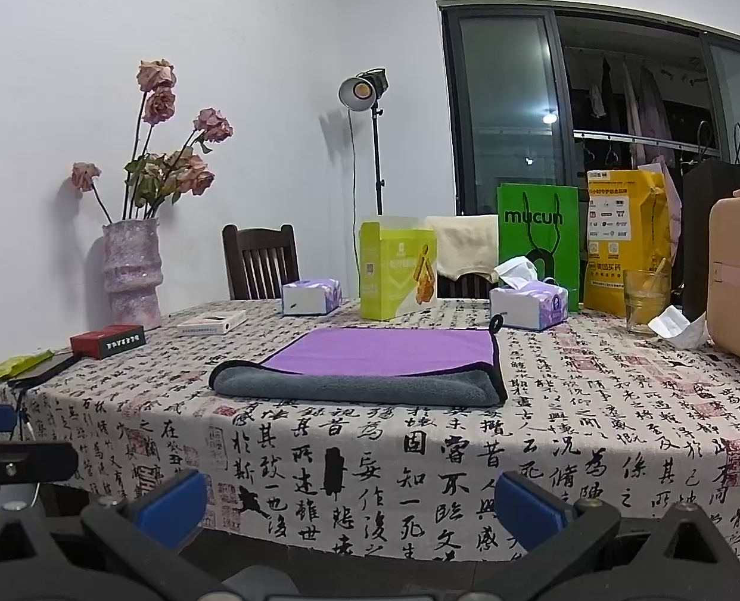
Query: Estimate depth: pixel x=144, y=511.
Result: approx. 8.5 centimeters
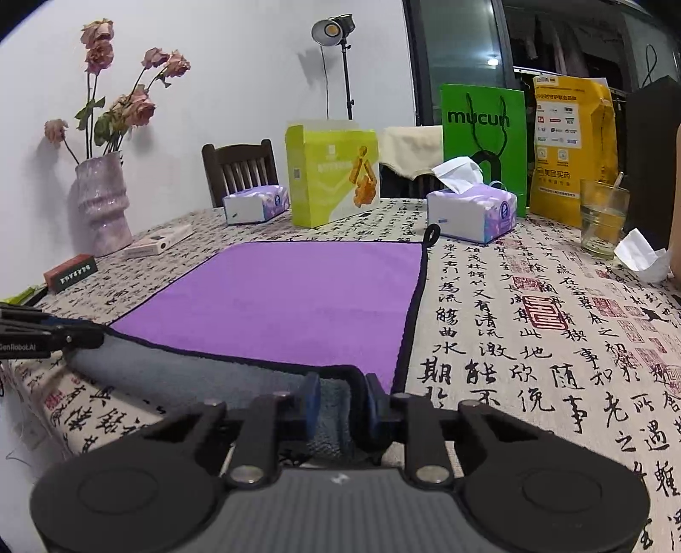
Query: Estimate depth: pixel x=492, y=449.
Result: approx. 6.1 centimeters
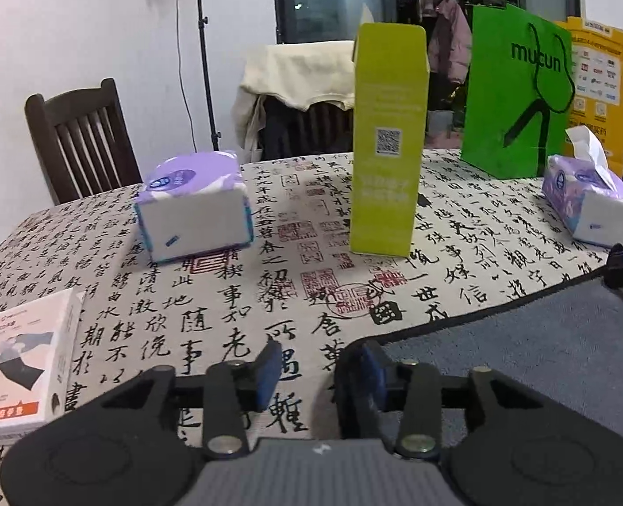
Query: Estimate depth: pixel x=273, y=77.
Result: approx. 103.1 centimeters
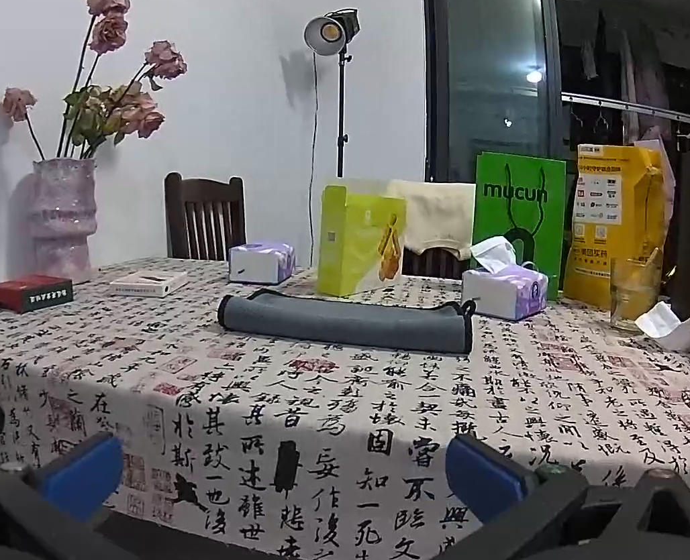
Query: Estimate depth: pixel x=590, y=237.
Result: approx. 87.4 centimeters
